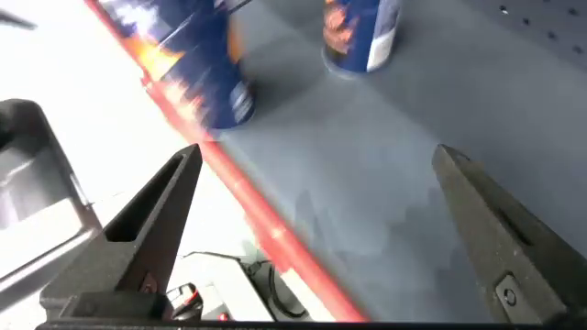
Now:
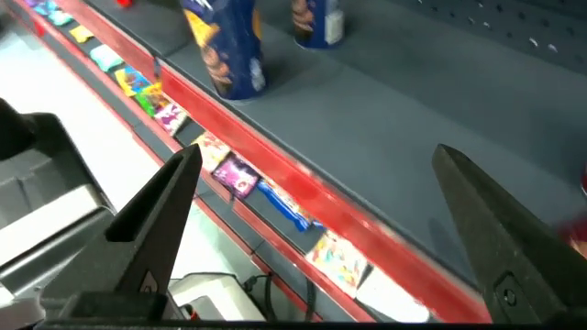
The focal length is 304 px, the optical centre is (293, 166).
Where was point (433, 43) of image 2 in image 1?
[512, 80]
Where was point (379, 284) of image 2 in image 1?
hidden
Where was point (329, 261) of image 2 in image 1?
hidden
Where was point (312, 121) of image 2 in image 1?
[332, 190]
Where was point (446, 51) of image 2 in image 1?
[530, 96]
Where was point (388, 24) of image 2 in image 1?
[452, 41]
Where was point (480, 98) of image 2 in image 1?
[571, 182]
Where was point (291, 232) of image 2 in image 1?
hidden
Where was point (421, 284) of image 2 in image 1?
out of view
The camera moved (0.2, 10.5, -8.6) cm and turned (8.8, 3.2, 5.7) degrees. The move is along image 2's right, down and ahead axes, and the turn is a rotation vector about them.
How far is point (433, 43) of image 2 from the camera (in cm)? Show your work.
Match in image 1: (512, 80)
Lens distortion: small
With the camera's turn undone = (512, 80) rotated by (-8.8, -3.2, -5.7) degrees = (474, 112)
Shift in y = 112 − 43 = 69 px
Pixels from centre = 112 − 166 = -54 px
Depth = (focal length × move down − pixels from centre × move ahead) ÷ shift = (304 × 10.5 − (-54) × (-8.6)) ÷ 69 = (3192 − 464.4) ÷ 69 = 2727.6 ÷ 69 = 39.5 cm
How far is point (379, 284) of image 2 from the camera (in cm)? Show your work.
Match in image 1: hidden, so can't triangulate
Depth ≈ 60.2 cm
